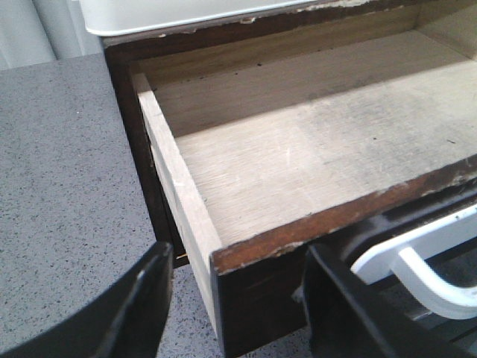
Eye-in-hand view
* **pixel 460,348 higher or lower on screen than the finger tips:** Lower.
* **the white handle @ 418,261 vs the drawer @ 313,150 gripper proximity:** The white handle.
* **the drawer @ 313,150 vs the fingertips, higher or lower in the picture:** Higher.
